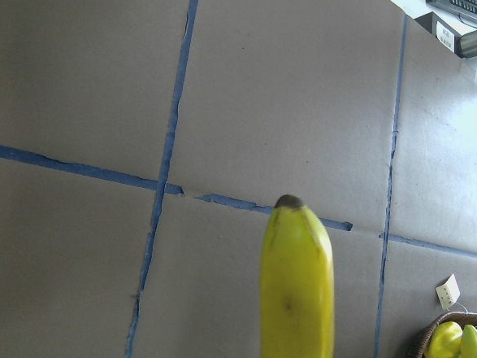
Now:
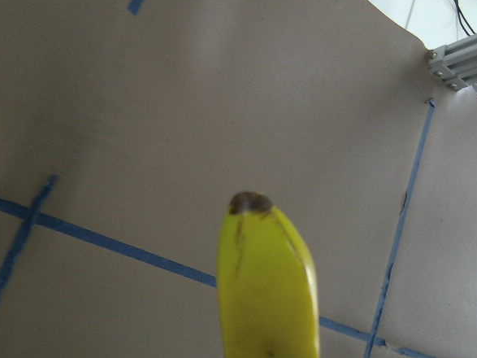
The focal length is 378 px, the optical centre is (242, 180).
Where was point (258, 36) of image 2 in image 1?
out of view
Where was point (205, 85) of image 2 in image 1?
out of view
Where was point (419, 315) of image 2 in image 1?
[228, 156]
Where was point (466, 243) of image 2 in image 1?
[278, 76]
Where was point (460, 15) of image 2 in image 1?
out of view
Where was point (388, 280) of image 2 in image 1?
[176, 117]
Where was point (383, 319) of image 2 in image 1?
[178, 162]
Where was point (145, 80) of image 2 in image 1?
out of view
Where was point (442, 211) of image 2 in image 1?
[241, 38]
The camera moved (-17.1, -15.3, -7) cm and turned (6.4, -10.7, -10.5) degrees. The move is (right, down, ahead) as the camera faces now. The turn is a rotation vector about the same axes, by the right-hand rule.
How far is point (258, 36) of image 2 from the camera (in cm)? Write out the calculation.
In image 1: out of view, so can't triangulate
Depth by eye ≈ 41.7 cm
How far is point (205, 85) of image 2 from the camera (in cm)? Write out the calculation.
In image 1: out of view, so can't triangulate
Depth by eye ≈ 38.7 cm
